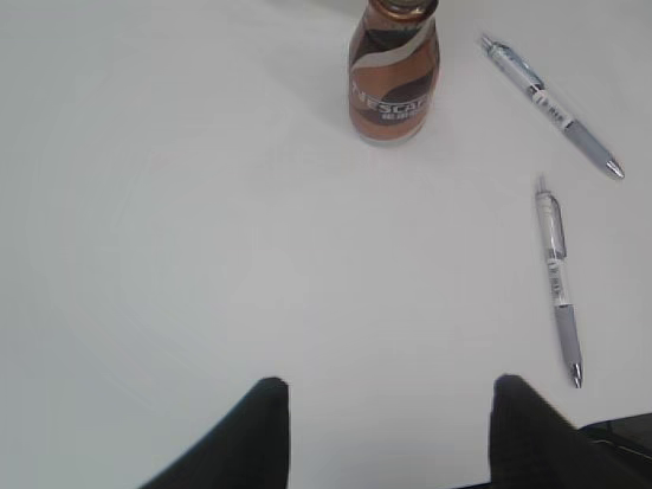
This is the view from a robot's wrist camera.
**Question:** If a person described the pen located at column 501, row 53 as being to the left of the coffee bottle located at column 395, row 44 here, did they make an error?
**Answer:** Yes.

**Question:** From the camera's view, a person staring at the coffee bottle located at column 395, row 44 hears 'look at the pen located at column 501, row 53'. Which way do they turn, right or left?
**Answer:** Right.

